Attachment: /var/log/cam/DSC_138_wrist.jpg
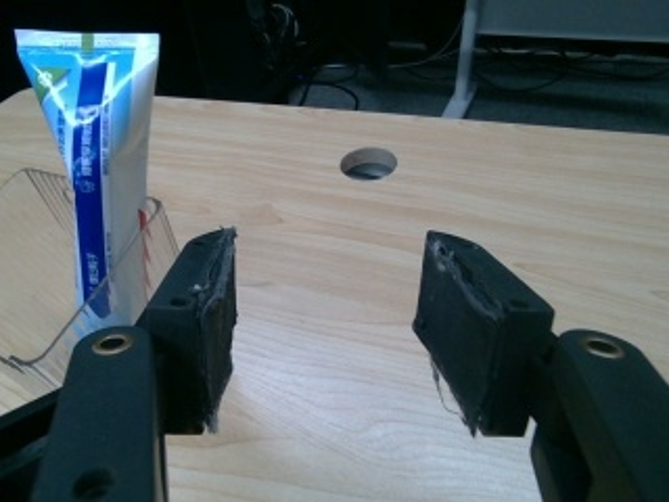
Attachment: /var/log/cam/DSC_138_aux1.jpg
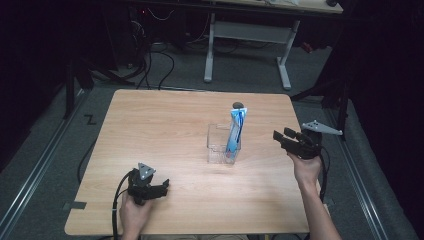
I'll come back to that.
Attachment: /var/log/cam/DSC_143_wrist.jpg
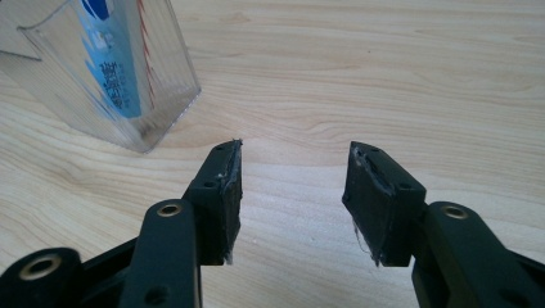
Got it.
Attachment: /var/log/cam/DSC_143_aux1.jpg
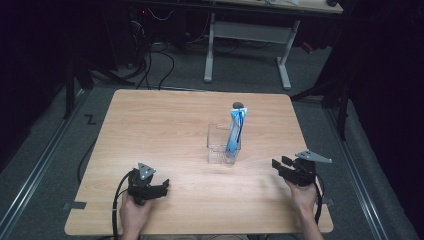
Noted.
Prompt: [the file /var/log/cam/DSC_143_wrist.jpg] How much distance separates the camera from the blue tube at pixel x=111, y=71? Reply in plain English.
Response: It's 0.163 m away.

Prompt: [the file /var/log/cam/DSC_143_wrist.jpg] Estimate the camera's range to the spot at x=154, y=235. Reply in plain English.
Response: Around 0.060 m.

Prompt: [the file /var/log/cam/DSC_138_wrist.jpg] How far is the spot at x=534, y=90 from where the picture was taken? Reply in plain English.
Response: Looks like 1.673 m.

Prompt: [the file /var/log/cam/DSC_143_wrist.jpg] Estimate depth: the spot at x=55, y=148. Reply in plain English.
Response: Its depth is about 0.235 m.

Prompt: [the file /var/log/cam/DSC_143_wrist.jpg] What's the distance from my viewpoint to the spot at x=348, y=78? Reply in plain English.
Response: 0.231 m.

